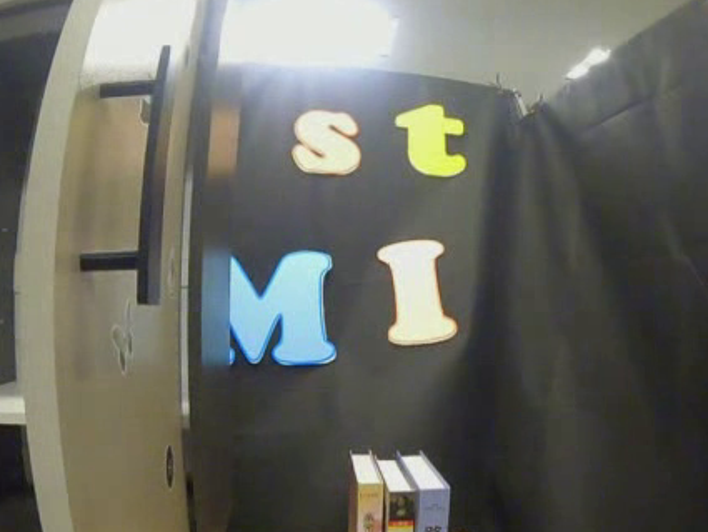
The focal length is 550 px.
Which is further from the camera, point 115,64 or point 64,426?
point 115,64

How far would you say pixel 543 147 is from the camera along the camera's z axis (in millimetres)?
1308

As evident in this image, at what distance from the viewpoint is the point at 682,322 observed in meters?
0.783

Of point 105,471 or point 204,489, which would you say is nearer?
point 105,471

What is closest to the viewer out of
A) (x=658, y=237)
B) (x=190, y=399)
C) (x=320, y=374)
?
(x=190, y=399)

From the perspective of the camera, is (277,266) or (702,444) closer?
(702,444)

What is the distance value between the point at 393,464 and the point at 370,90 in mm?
1125

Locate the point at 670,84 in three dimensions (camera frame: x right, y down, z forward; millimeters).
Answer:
(581, -430, 844)

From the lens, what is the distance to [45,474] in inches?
6.97

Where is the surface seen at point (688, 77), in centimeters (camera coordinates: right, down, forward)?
(59.4, -43.4, 79.5)

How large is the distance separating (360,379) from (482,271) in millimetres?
415

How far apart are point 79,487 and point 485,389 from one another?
108.7 cm

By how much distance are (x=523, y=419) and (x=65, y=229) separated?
1.097m

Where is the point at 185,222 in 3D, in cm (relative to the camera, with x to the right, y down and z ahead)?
(-17.2, -5.7, 54.2)

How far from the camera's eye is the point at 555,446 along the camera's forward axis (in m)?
1.025

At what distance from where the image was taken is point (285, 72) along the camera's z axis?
1370mm

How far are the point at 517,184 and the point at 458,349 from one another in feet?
1.681

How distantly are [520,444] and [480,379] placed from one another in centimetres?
19.2

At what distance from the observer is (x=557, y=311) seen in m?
1.151

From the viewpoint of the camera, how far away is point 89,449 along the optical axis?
21.5cm

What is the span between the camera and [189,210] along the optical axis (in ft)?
1.775

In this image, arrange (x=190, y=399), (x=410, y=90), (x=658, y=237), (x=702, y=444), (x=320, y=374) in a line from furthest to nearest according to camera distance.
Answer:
(x=410, y=90) → (x=320, y=374) → (x=658, y=237) → (x=702, y=444) → (x=190, y=399)

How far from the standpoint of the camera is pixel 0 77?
66.6 cm
